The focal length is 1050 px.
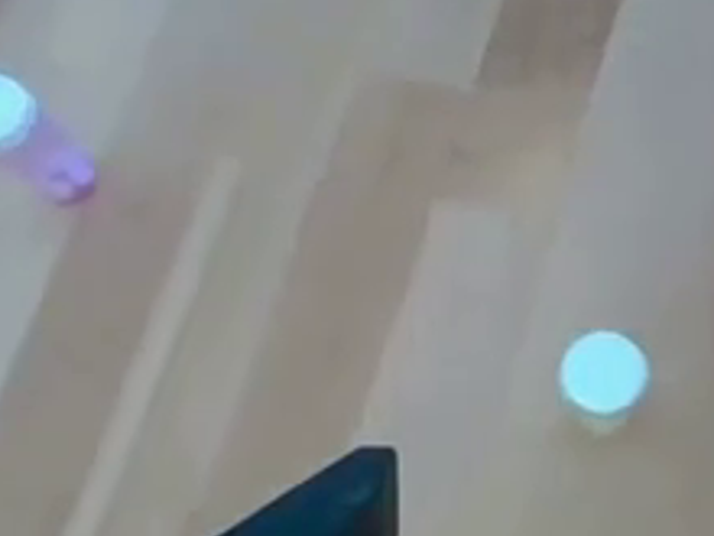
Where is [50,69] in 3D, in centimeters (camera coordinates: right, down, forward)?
(-12.9, -8.5, 48.2)

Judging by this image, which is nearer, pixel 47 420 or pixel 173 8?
pixel 47 420

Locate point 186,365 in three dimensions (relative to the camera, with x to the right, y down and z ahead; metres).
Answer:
(-0.065, 0.039, 0.424)

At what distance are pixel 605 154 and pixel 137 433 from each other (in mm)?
213

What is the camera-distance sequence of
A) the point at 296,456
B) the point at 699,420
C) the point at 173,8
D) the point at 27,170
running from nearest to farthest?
the point at 699,420
the point at 296,456
the point at 27,170
the point at 173,8

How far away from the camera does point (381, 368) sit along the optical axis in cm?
40.5

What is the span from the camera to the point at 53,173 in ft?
1.44

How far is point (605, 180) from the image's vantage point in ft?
1.34

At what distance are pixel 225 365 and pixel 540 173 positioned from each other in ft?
0.47

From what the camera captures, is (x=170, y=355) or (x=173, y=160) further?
(x=173, y=160)

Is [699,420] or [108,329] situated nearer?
[699,420]

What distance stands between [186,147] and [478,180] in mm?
124

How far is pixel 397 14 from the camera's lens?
45.5cm

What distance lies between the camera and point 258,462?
404 mm

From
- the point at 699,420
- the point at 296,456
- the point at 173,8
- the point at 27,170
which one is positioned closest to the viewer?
the point at 699,420

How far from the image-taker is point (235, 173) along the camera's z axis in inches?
17.59

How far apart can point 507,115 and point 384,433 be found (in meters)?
0.14

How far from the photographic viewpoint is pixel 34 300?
44.7cm

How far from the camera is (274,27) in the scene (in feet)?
1.53

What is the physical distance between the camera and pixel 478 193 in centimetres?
42.0

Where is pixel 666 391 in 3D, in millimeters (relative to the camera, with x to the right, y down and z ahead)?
(115, 46, 377)

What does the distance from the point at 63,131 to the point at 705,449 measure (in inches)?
11.63
